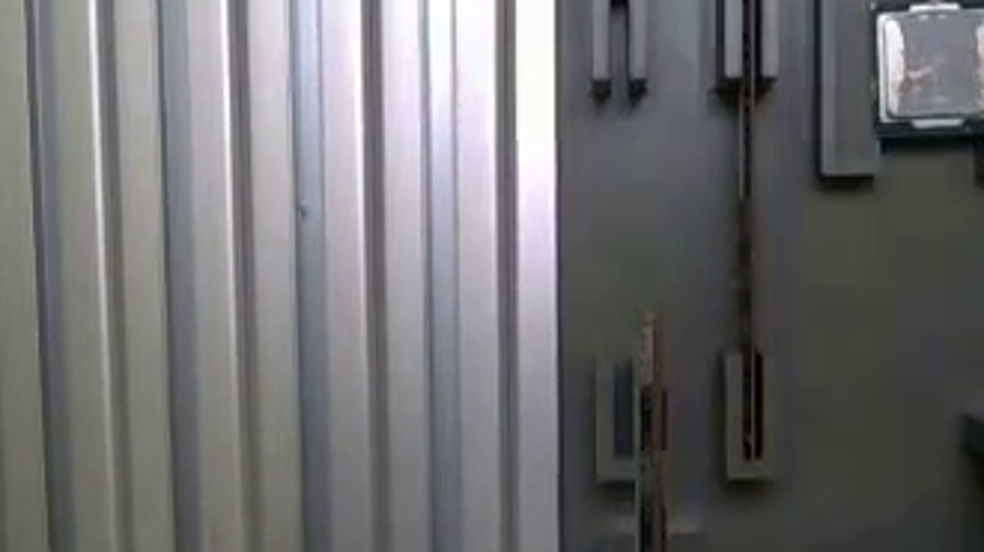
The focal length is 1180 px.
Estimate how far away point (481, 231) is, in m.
0.34
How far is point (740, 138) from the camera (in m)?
0.33
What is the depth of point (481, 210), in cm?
34.4
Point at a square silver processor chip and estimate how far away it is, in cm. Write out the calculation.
Pixel: (937, 49)
Opposite edges: (939, 4), (939, 129)
Size in the image = 129 − 4 = 125 px
Real size ≈ 3.4 cm
Depth = focal length × real size ÷ size in the image = 1180 × 3.4 ÷ 125 = 32.1 cm
